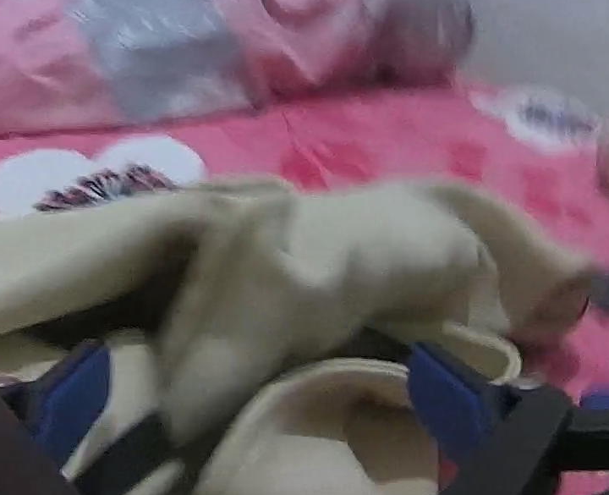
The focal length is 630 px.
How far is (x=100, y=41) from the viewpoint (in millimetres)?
561

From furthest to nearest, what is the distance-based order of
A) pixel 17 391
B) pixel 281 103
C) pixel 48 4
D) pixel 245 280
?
pixel 281 103
pixel 48 4
pixel 245 280
pixel 17 391

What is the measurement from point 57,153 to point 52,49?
0.359 feet

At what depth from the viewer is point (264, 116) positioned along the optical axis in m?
0.648

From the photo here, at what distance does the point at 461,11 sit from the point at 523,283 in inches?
23.99

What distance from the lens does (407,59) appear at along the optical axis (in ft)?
2.568

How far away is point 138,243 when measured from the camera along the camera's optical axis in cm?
18.7

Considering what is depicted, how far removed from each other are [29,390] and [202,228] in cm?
9.1

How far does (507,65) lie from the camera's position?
163.0 cm

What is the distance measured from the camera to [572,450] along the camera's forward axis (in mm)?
84

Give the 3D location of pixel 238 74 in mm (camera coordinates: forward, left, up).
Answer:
(622, 66, 174)

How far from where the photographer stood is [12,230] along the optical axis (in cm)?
21.0

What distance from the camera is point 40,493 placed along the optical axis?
6.7 centimetres

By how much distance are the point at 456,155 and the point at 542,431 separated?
23.00 inches

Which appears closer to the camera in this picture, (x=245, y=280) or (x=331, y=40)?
(x=245, y=280)

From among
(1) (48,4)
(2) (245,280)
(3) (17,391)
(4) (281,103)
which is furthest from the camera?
(4) (281,103)

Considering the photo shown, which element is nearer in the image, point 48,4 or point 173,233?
point 173,233

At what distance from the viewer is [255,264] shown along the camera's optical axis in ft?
0.591

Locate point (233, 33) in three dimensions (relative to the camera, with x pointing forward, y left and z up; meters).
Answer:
(0.604, 0.070, 0.213)

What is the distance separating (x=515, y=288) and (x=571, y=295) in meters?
0.033

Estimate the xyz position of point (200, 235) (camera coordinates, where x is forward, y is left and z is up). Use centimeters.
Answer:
(18.5, 3.0, 0.3)

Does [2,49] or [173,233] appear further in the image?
[2,49]
